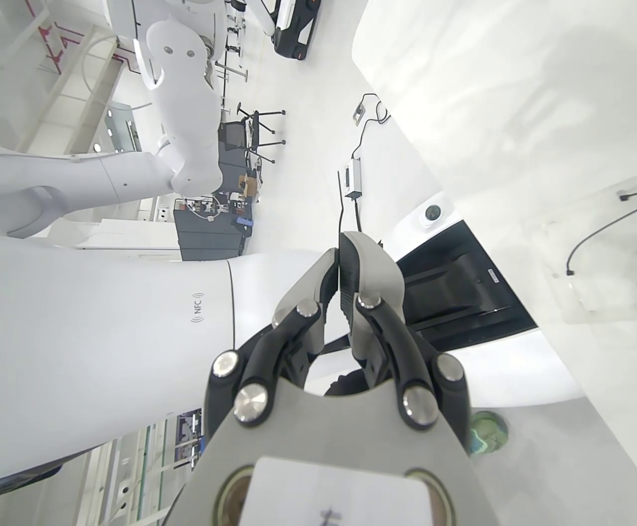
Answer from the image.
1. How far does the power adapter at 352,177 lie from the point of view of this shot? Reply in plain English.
I'd say 154.8 centimeters.
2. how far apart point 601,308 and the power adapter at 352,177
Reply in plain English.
The distance is about 146.4 centimeters.
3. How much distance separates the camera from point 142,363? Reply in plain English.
Somewhere near 24.9 centimeters.
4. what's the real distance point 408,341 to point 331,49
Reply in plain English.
261.8 centimeters or so.
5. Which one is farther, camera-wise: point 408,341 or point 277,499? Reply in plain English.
That's point 408,341.
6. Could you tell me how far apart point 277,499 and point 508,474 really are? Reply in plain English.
roughly 126.5 centimeters
